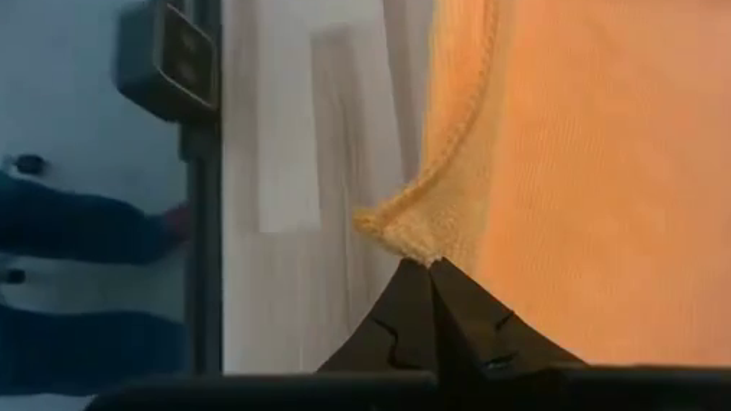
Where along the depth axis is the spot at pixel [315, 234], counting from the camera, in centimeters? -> 23.5cm.
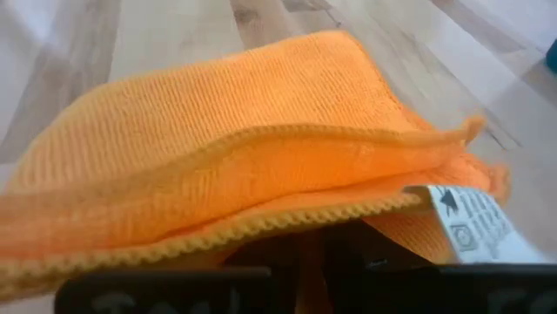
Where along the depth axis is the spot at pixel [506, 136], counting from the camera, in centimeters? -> 15.4cm.
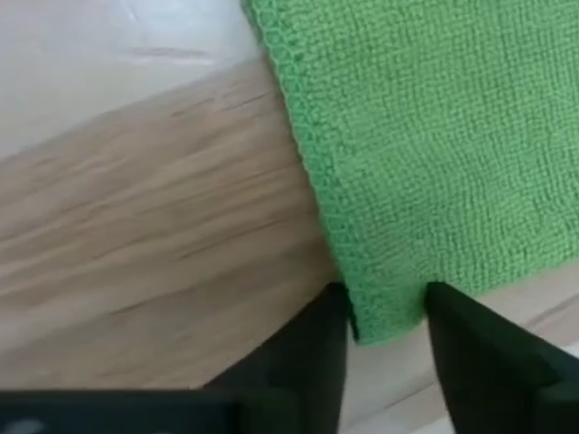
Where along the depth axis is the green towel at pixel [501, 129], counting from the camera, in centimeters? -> 9.7cm.
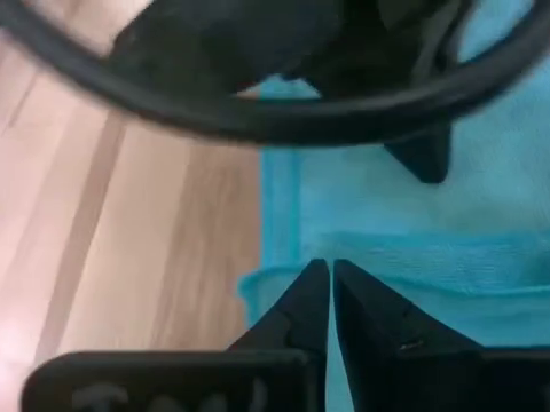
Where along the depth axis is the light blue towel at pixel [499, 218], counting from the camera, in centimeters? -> 15.2cm.
